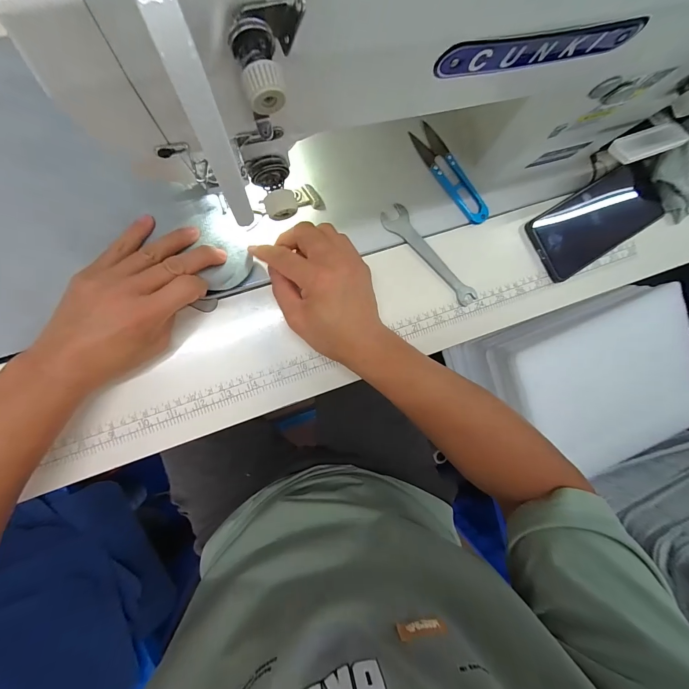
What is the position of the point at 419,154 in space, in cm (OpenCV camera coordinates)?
(8.0, -20.0, 33.6)

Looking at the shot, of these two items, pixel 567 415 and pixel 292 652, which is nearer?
pixel 292 652

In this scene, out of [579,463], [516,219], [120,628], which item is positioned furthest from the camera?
[579,463]

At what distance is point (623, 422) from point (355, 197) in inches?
27.45

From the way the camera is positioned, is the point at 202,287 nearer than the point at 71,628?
Yes

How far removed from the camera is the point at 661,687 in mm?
173

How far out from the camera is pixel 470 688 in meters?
0.189

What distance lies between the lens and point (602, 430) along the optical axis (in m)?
0.683

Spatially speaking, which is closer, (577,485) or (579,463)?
(577,485)

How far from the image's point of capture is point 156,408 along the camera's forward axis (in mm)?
299

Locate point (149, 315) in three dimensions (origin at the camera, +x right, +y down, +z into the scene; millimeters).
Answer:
(-149, -22, 244)

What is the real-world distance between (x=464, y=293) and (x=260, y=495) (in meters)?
0.376

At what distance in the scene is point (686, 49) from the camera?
8.19 inches

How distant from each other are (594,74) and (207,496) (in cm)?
59.5

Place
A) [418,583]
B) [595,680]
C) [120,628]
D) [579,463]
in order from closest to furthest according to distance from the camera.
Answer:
[595,680] < [418,583] < [120,628] < [579,463]

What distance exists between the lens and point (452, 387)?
0.301 m

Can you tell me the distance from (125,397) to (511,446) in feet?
1.177

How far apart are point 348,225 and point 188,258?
158 mm

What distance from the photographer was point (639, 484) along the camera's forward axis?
1.563 ft

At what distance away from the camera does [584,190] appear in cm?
35.9

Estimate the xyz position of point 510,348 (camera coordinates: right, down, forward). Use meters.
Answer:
(0.249, 0.006, 0.478)

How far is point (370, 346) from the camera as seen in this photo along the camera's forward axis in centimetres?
27.6

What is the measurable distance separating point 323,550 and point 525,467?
0.684 feet
